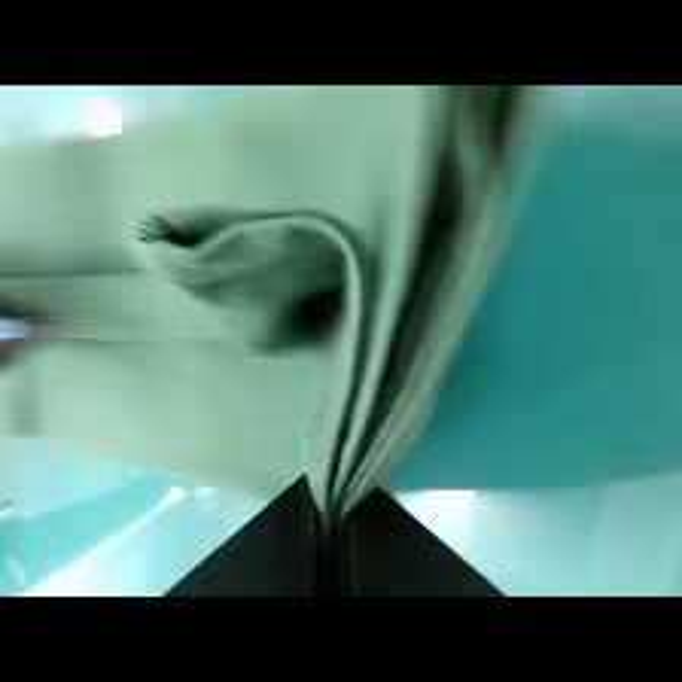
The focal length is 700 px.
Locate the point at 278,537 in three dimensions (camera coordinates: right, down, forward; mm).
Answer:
(-3, 28, 125)

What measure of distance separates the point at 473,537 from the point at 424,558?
0.193m

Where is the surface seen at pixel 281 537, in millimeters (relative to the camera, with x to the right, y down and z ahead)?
(-3, 28, 125)

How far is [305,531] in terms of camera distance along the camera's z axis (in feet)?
0.423

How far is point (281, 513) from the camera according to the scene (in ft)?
0.448

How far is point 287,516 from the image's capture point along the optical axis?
0.135 metres

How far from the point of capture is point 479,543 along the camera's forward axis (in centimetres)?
29.5

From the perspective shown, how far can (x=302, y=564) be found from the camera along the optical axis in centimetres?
11.6

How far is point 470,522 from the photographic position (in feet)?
0.971

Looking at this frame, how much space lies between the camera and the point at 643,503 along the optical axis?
0.843 ft

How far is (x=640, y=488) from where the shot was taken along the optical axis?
0.841ft

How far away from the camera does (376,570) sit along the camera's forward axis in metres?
0.113

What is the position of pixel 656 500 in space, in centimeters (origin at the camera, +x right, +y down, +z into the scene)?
(13.1, 4.4, 25.4)
